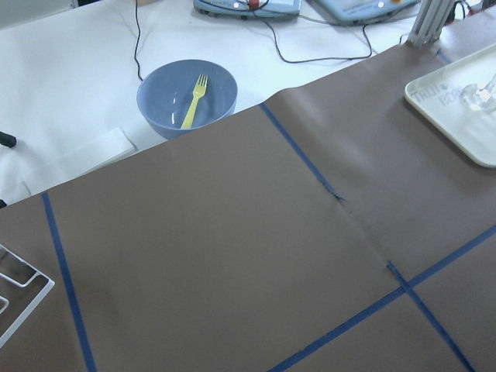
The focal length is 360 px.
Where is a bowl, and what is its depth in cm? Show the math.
Position in the image: (166, 91)
Edge pixels: (141, 112), (232, 76)
Apparent size = √((232 - 141)² + (112 - 76)²) = 98 px
True size ≈ 20.0 cm
Distance from the camera = focal length × true size / apparent size = 360 × 20.0 / 98 = 73.5 cm
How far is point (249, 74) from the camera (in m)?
0.909
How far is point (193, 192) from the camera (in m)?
0.579
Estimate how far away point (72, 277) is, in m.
0.495
